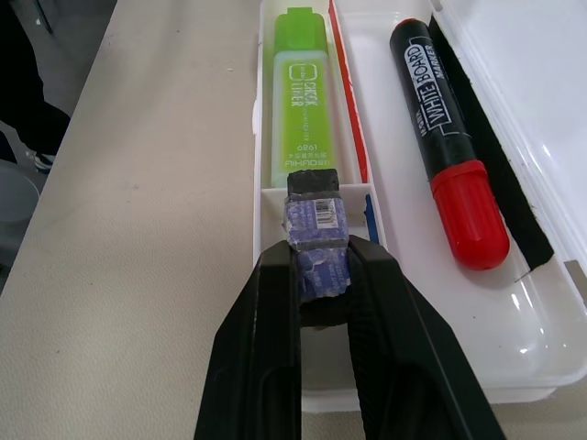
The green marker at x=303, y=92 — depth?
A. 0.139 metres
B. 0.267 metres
A.
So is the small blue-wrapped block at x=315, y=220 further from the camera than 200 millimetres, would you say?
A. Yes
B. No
B.
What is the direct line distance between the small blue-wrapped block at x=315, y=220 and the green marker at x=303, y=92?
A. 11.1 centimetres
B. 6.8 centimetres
B.
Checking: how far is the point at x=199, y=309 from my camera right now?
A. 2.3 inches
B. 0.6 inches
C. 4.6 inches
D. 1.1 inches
C.
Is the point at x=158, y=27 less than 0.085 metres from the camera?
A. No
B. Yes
A.
